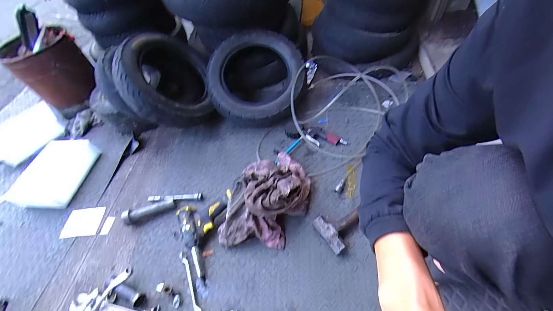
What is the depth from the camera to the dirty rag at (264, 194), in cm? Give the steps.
Opposite edges: (279, 152), (279, 249)
Actual size parallel to the image plane ~ 28.4 cm
Size in pixels = 249 - 152 = 97 px
Focal length ~ 250 px
Distance from the camera = focal length * actual size / size in pixels = 250 * 28.4 / 97 = 73.2 cm
